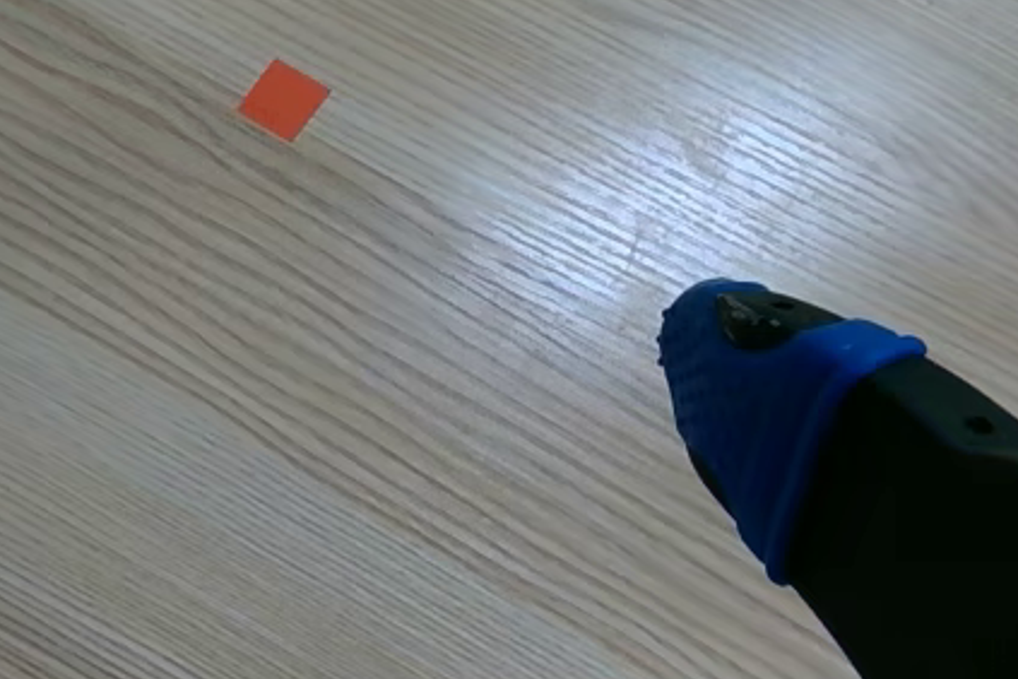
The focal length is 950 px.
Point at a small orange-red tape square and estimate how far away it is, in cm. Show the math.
Location: (285, 99)
Edge pixels: (265, 126), (301, 72)
Apparent span = sqrt((301 - 265)^2 + (126 - 72)^2) = 65 px
True span: about 2.0 cm
Distance from the camera = focal length * true span / apparent span = 950 * 2.0 / 65 = 29.2 cm
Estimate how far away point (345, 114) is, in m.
0.276
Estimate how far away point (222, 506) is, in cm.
24.4
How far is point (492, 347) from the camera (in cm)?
25.9
